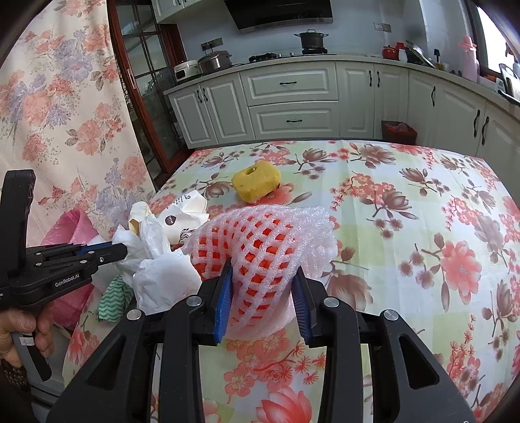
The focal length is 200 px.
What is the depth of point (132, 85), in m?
1.230
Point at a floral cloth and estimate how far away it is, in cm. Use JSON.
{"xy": [426, 228], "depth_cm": 19.5}
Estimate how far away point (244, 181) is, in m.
0.290
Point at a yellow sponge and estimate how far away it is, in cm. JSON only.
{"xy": [253, 182], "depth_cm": 28.3}
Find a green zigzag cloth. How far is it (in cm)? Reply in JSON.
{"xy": [116, 298], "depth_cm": 18.6}
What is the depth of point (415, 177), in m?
0.265
